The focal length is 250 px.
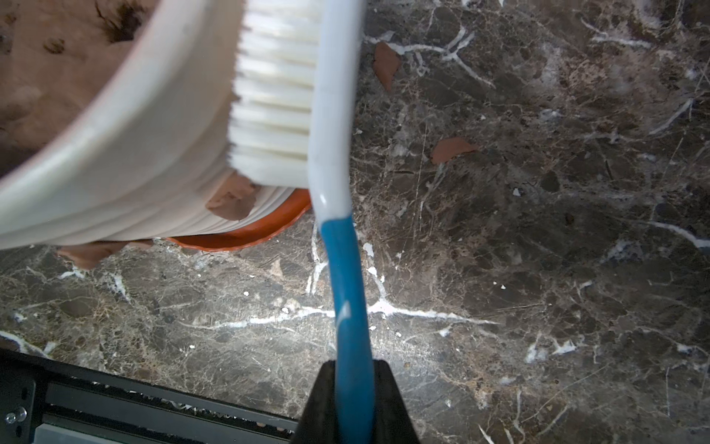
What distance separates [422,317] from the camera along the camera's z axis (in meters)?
0.225

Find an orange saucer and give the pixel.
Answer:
(246, 234)

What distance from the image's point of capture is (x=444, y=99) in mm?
223

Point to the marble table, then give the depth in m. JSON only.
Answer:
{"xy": [537, 269], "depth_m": 0.220}

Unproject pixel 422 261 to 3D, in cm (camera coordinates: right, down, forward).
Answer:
(6.4, 2.8, 22.5)

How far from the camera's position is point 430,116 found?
22.3 cm

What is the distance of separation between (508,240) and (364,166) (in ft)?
0.465

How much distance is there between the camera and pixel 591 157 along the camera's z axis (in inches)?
8.53

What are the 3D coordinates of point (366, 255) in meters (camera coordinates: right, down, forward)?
(0.014, 0.023, 0.228)

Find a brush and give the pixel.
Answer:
(330, 161)

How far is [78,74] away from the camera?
0.349ft

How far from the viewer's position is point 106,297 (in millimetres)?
241

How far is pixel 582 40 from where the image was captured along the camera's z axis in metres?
0.215

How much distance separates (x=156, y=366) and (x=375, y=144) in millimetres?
287

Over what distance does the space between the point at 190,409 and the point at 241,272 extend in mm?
136

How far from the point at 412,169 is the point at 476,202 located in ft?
0.207

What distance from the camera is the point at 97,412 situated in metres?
0.242
